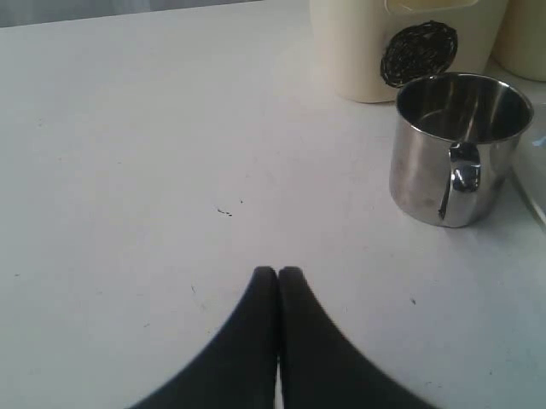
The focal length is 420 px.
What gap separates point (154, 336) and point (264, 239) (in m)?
0.099

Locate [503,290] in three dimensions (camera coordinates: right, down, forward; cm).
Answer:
(14.5, 6.6, 26.6)

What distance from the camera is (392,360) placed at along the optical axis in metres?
0.237

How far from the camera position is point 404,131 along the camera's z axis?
0.902 feet

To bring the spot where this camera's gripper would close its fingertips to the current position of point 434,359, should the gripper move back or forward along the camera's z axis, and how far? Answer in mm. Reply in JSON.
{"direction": "forward", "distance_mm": 116}

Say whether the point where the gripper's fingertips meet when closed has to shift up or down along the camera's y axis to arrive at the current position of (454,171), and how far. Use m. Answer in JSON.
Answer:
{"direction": "up", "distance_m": 0.040}

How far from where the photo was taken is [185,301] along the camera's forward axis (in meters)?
0.276

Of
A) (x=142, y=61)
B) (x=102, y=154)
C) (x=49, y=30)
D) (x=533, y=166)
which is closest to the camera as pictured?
(x=533, y=166)

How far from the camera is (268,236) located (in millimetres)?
312

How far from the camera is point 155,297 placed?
280 mm

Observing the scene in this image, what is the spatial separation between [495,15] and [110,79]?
423mm

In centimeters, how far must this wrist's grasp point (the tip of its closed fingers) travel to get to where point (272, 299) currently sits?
2.5

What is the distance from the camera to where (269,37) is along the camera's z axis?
22.52 inches

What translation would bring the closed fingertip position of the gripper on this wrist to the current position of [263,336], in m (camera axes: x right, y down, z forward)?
(-0.003, -0.003, -0.039)

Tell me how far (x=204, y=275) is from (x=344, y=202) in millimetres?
122

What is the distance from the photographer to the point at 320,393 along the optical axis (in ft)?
0.204

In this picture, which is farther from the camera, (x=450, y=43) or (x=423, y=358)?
(x=450, y=43)

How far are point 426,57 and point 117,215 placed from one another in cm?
30.3

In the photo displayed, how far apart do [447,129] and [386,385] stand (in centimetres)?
28.9

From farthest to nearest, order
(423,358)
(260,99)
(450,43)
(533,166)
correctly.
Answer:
(260,99) → (450,43) → (533,166) → (423,358)

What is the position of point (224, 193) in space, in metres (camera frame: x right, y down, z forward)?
(-0.039, 0.007, 0.351)

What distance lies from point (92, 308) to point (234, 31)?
17.44 inches

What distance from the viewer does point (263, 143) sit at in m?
0.399

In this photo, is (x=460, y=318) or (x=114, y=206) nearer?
(x=460, y=318)

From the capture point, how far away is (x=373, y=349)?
0.242m

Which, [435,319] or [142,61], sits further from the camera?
[142,61]

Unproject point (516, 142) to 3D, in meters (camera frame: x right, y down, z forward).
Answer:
(0.147, -0.026, 0.255)
